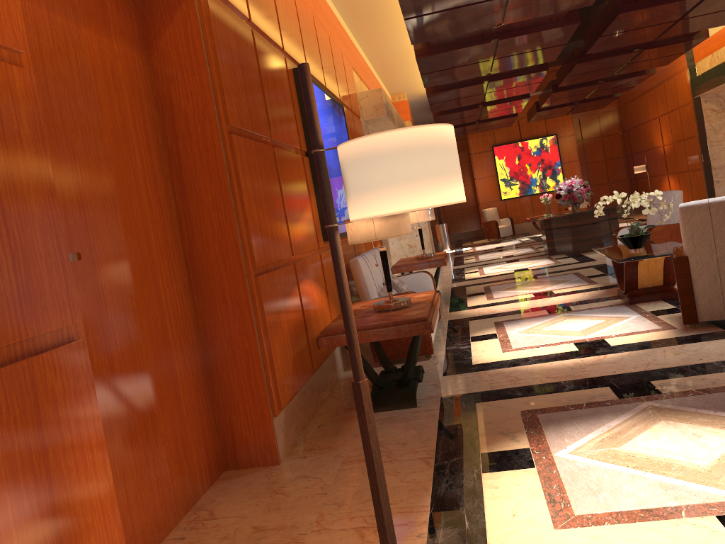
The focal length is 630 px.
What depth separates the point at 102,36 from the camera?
9.81 feet

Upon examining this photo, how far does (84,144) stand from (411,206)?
1.84 m

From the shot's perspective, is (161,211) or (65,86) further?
(161,211)

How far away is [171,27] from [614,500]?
10.2 feet

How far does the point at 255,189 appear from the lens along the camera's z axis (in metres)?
3.70

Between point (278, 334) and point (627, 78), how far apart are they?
40.7 feet

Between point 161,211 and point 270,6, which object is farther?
point 270,6

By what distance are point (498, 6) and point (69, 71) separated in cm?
528

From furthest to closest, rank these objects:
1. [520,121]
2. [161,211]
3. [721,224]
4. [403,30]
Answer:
1. [520,121]
2. [403,30]
3. [721,224]
4. [161,211]

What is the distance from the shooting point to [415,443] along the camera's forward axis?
342 centimetres

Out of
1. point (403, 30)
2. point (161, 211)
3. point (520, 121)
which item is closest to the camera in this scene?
point (161, 211)

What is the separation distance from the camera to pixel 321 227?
5.22m

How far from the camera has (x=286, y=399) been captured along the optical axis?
142 inches

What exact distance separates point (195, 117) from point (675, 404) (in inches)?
118

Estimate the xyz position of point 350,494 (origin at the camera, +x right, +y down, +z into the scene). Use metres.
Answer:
(-0.05, 1.15, 2.91)

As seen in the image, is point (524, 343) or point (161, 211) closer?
point (161, 211)

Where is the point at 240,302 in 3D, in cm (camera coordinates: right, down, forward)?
(-67, 30, 343)

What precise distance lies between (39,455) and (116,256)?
1315 mm

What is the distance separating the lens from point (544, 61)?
33.5ft

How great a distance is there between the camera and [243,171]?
354 cm

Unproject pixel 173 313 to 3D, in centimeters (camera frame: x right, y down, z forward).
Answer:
(-97, 34, 322)

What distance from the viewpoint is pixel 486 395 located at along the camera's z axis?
159 inches

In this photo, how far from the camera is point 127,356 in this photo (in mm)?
2743
